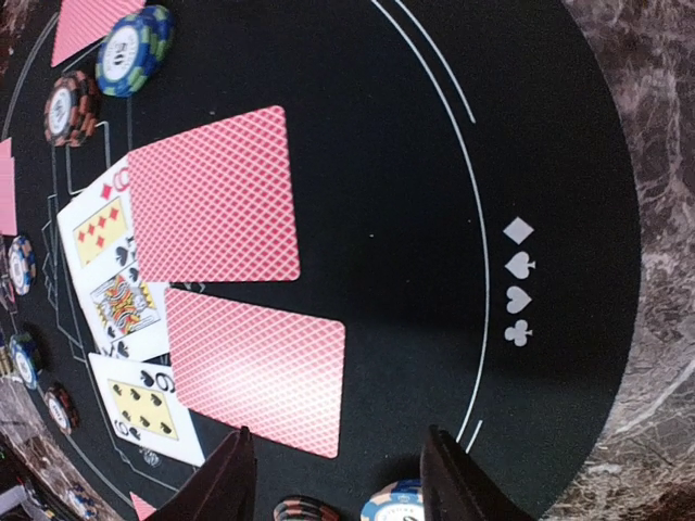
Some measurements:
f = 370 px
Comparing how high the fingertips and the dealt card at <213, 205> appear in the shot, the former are lower.
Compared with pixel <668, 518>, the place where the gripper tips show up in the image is higher.
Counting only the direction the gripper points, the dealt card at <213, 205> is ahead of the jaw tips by 74 mm.
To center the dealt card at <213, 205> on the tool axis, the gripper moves 50 mm left and 46 mm up.
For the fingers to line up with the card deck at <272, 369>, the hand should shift 27 mm left.
